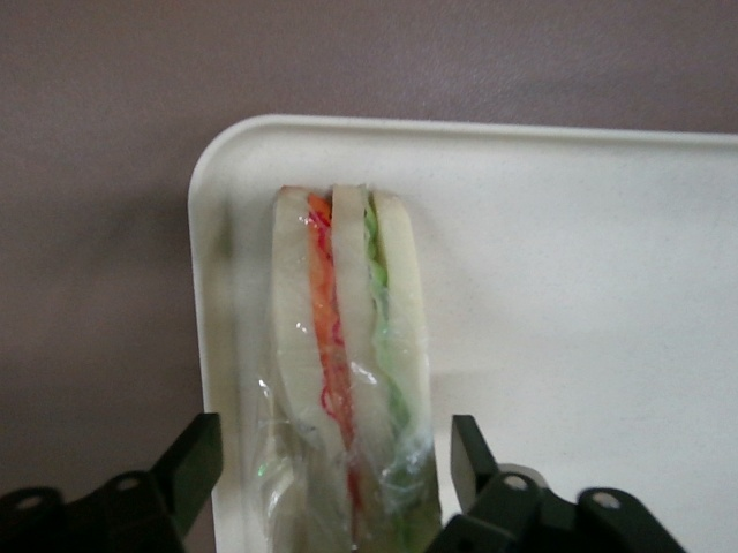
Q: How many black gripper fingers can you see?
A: There are two black gripper fingers in view.
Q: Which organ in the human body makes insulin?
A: The pancreas.
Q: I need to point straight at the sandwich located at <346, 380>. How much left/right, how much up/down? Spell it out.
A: Five millimetres to the right / twenty-nine millimetres up
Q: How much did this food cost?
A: Can't tell from the photo.
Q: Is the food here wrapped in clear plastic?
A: Yes, it is wrapped in clear plastic.
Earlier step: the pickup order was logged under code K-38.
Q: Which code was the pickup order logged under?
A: The pickup order was logged under code K-38.
